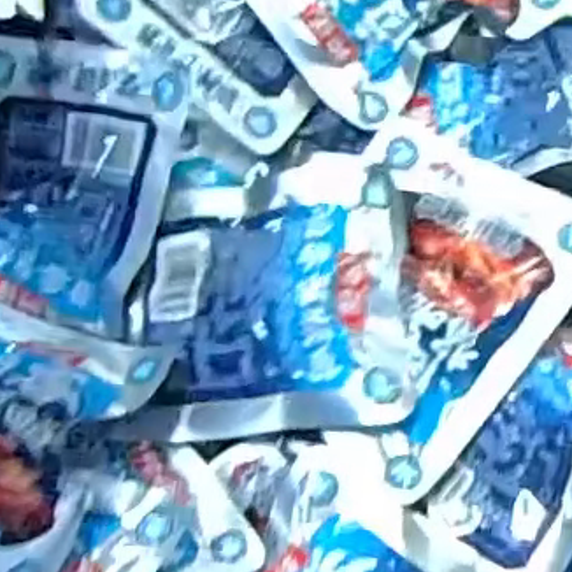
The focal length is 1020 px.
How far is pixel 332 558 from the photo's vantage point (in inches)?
13.79

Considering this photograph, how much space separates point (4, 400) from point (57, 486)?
38mm

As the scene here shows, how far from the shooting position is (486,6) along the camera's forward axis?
0.44 m

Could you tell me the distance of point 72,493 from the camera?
0.34 m

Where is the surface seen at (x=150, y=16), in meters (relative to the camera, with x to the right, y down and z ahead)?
(-0.055, -0.109, 0.443)

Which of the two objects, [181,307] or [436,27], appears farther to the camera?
[436,27]

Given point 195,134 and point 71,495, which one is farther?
point 195,134

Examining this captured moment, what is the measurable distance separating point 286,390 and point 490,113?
14.0 centimetres

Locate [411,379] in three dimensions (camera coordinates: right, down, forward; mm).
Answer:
(45, 34, 363)

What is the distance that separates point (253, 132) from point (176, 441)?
13.6 cm

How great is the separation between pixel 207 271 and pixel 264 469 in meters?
0.08

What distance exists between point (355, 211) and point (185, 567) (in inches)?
5.56

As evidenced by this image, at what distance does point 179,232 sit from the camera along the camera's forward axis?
0.40 m

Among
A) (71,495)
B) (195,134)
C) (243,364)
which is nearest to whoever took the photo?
(71,495)

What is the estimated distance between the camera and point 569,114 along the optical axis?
0.42 m

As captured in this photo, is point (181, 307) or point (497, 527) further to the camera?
point (181, 307)

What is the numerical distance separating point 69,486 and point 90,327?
3.21 inches

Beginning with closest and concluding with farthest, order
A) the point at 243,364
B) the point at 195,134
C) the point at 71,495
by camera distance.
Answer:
the point at 71,495 < the point at 243,364 < the point at 195,134

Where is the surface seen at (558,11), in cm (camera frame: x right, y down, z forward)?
(11.4, -11.3, 43.7)

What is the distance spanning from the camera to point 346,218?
1.220 feet

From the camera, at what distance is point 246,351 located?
0.37 meters

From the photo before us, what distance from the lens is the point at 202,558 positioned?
1.165 ft

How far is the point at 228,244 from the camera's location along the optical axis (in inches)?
15.37
